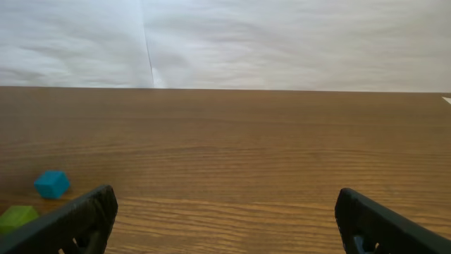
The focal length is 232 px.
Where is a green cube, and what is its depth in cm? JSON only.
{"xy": [17, 217], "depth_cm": 26.1}
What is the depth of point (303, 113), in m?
0.523
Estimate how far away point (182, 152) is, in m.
0.407
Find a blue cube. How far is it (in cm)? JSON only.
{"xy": [52, 184], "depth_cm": 31.1}
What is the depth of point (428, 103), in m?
0.558
